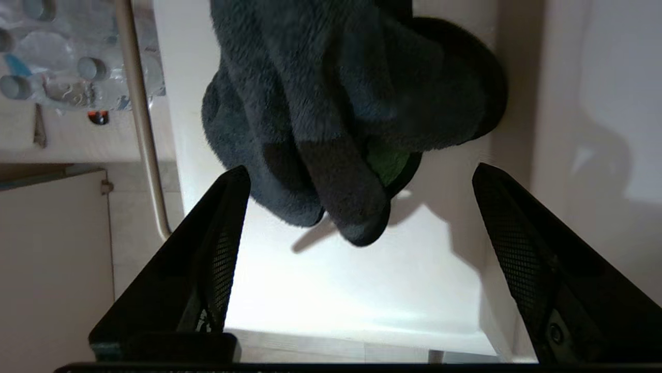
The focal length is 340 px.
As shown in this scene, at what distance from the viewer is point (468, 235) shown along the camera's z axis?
21.4 centimetres

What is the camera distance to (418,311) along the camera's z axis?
0.752ft

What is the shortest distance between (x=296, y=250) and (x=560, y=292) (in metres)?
0.18

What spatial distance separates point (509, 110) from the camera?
7.42 inches

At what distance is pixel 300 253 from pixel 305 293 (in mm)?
31

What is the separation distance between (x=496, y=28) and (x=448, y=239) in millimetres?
127

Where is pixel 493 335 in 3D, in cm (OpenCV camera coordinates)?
(10.4, 9.3, 21.4)

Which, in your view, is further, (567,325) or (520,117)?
(520,117)

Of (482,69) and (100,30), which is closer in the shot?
(482,69)

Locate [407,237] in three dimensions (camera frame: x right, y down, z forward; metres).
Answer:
(0.050, 0.031, 0.222)

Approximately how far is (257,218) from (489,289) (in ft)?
0.54

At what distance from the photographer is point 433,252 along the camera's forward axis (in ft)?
0.72

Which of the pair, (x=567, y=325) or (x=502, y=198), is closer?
(x=567, y=325)

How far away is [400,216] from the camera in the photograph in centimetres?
22.1

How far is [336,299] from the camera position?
240 millimetres

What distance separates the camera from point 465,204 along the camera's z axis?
211 millimetres

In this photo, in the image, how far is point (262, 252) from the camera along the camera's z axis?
0.808 ft
